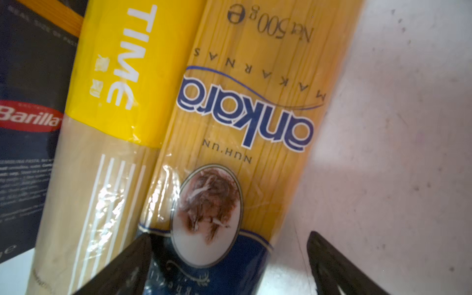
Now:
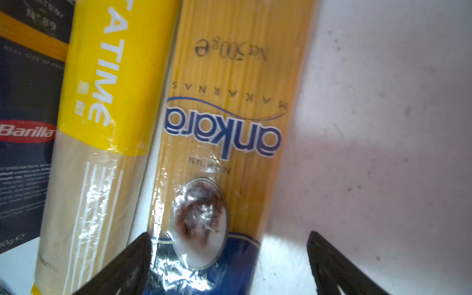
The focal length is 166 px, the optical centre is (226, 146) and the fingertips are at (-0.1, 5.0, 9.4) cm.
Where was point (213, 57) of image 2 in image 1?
[248, 28]
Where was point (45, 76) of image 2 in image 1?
[54, 52]
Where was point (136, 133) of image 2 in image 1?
[162, 119]
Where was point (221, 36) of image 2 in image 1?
[261, 6]
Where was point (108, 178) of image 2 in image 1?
[127, 175]
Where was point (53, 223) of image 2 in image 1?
[53, 232]
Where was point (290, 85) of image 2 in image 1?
[330, 74]
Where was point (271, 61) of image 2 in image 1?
[314, 44]
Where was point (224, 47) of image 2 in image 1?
[263, 20]
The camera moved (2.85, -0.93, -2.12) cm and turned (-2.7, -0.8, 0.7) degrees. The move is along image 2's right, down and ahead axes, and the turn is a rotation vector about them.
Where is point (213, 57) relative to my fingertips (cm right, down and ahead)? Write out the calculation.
In image 1: (248, 28)
Lens distortion: small
Without the rotation = (248, 28) rotated by (2.7, 0.8, -0.7) degrees = (250, 15)
Parallax in y = 15 − 57 = -42 px
Pixels from centre = 15 − 146 = -131 px
Depth = (focal length × move down − pixels from centre × move ahead) ÷ parallax = (166 × (-0.93) − (-131) × (-2.12)) ÷ (-42) = (-154.38 − 277.72) ÷ (-42) = -432.1 ÷ (-42) = 10.3 cm
Right of the camera ≈ -0.8 cm
Down from the camera ≈ -5.2 cm
From the fingertips = (right, down, depth) − fingertips = (-0.8, -5.2, 10.3) − (-0.1, 5.0, 9.4) = (-0.7, -10.2, 0.9) cm
Between the fingers? no
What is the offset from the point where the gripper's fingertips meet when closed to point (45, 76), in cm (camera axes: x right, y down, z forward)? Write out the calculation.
In image 1: (54, 52)
Lens distortion: small
Without the rotation = (54, 52) rotated by (2.7, 0.8, -0.7) degrees = (53, 45)
Parallax in y = 45 − 76 = -31 px
Pixels from centre = 45 − 146 = -101 px
Depth = (focal length × move down − pixels from centre × move ahead) ÷ parallax = (166 × (-0.93) − (-101) × (-2.12)) ÷ (-31) = (-154.38 − 214.12) ÷ (-31) = -368.5 ÷ (-31) = 11.9 cm
Right of the camera ≈ -13.1 cm
Down from the camera ≈ -4.7 cm
From the fingertips = (right, down, depth) − fingertips = (-13.1, -4.7, 11.9) − (-0.1, 5.0, 9.4) = (-13.0, -9.7, 2.5) cm
Between the fingers? no
